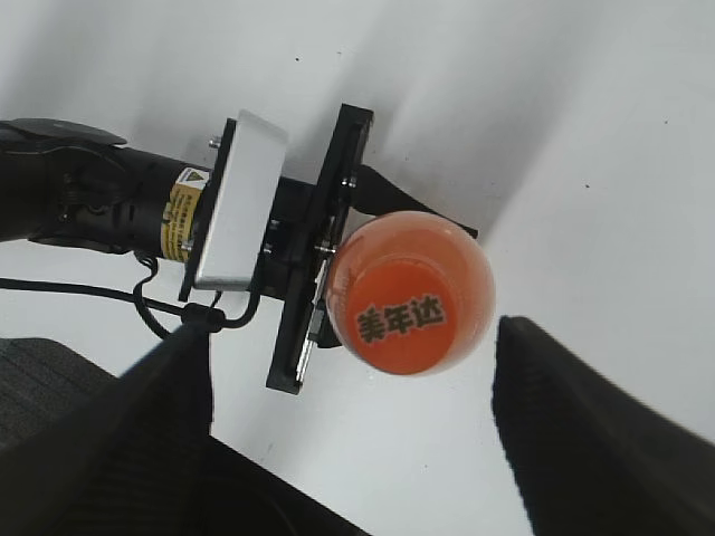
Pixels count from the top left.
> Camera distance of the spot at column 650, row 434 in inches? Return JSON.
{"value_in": 3.0}
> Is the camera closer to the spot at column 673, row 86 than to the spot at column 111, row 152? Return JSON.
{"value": false}
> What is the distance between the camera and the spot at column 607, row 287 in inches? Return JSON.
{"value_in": 14.0}
